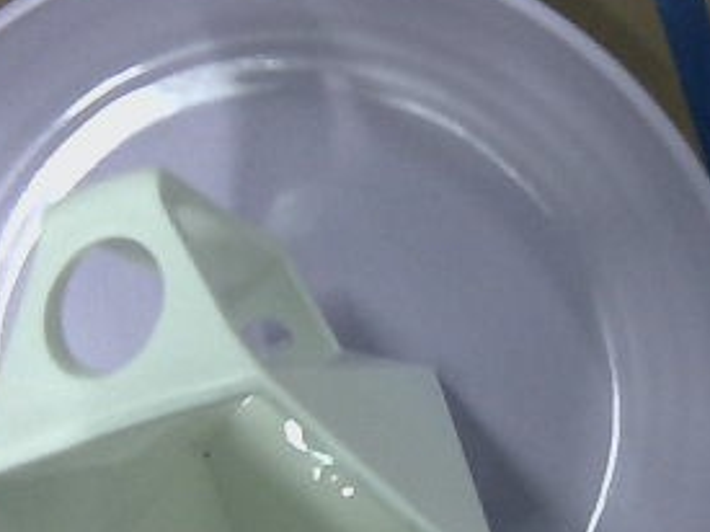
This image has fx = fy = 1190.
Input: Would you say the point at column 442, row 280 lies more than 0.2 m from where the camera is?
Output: Yep.
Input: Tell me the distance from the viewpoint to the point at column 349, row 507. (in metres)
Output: Around 0.268 m.
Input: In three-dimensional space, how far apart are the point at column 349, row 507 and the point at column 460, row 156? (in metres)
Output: Around 0.082 m.
